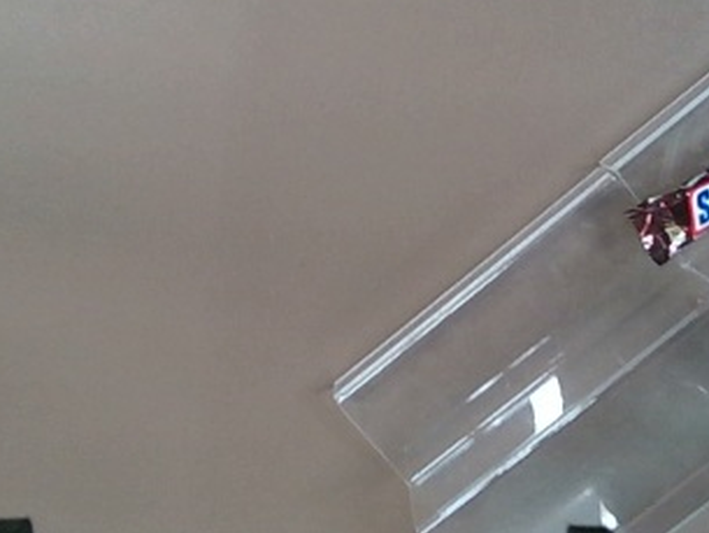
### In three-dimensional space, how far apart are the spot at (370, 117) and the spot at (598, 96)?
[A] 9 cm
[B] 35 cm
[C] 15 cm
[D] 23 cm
[C] 15 cm

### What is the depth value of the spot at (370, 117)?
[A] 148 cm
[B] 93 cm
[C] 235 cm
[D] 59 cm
[D] 59 cm

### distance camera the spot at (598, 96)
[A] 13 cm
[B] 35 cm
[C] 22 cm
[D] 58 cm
[D] 58 cm

